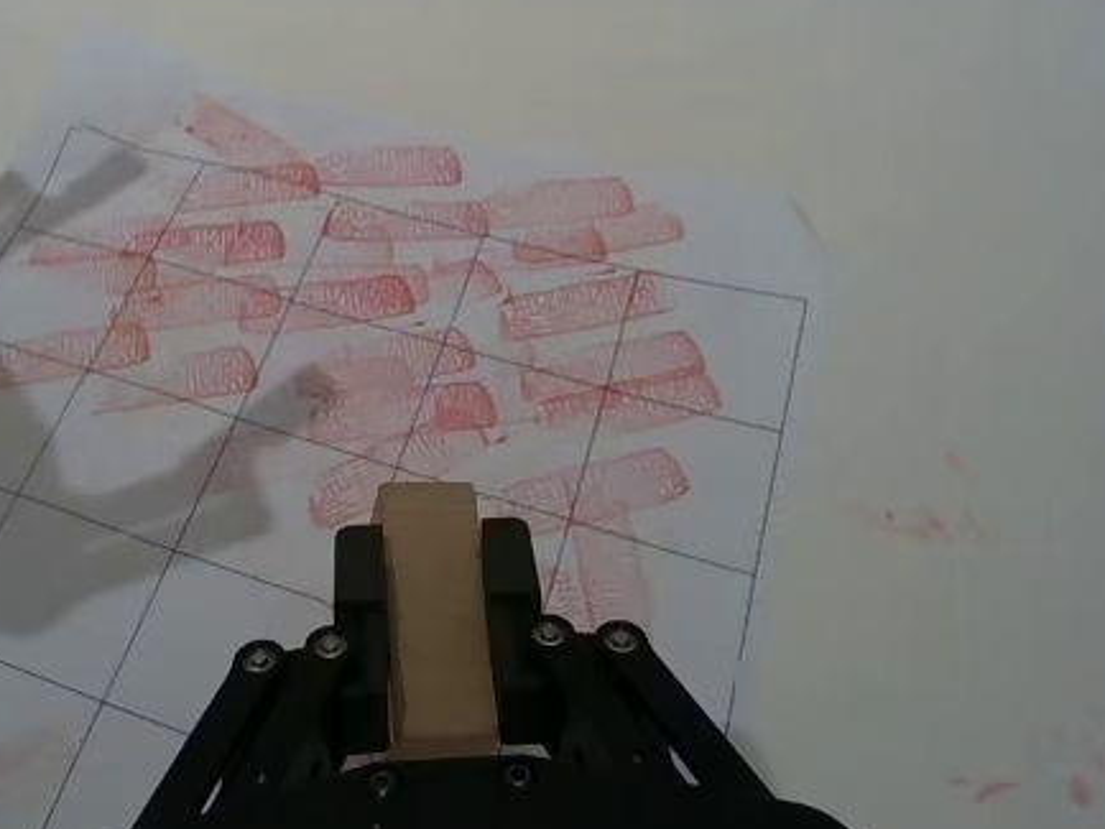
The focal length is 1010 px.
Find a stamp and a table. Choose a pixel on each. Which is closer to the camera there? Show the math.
Stamp: at (432, 664), depth ≈ 14.9 cm
Table: at (1022, 141), depth ≈ 24.8 cm
Depths: 14.9 < 24.8
Closer to the camera: stamp
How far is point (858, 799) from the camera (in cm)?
19.1
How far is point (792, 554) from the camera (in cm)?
21.2
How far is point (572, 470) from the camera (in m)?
0.23
